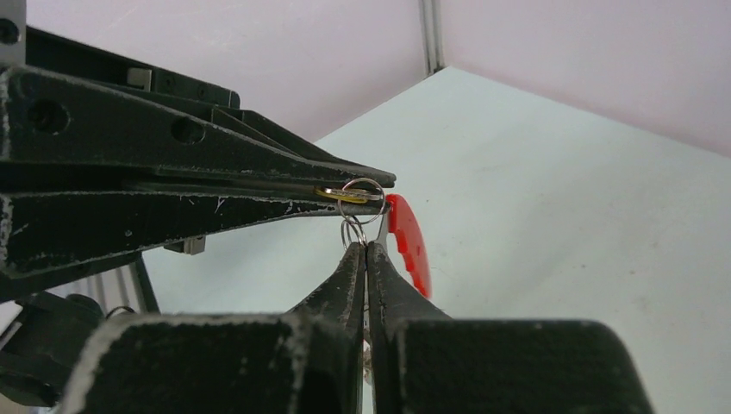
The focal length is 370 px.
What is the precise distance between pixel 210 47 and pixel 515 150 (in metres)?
0.51

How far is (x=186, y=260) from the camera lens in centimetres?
55.0

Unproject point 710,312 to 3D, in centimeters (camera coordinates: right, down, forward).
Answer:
(33.0, 10.0, 35.4)

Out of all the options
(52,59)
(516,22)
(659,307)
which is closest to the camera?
(52,59)

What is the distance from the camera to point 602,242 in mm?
432

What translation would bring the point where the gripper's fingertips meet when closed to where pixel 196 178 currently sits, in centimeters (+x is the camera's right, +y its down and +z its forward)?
(-5.4, -2.7, -3.3)

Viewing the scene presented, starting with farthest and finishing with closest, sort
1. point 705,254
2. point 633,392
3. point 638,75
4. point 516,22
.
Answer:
point 516,22 → point 638,75 → point 705,254 → point 633,392

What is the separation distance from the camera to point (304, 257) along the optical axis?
0.51m

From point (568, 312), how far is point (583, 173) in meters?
0.22

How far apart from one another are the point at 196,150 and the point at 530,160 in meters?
0.53

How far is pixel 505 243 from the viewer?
45.8 centimetres

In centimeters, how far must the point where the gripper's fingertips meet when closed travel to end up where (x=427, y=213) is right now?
38.0

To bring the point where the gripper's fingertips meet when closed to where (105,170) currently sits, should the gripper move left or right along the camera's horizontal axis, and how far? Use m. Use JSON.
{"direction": "left", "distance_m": 0.073}

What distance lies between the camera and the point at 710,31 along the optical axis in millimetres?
437

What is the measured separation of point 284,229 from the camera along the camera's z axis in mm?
552

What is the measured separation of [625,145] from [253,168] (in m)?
0.59

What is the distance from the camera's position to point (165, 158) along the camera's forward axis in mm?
107

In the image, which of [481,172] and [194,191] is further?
[481,172]

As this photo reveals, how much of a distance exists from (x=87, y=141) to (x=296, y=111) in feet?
2.19

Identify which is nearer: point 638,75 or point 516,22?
point 638,75

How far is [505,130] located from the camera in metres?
0.61

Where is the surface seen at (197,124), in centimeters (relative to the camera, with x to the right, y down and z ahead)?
(-5.2, -2.5, 11.2)

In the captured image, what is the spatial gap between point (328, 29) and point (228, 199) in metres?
0.65

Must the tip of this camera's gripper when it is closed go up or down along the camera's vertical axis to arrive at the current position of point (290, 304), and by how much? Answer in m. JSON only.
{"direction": "down", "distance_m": 0.102}

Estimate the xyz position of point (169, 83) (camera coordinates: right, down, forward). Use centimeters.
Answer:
(-7.4, -4.7, 13.7)

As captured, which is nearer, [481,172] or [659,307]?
[659,307]

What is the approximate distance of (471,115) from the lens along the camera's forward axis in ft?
2.19
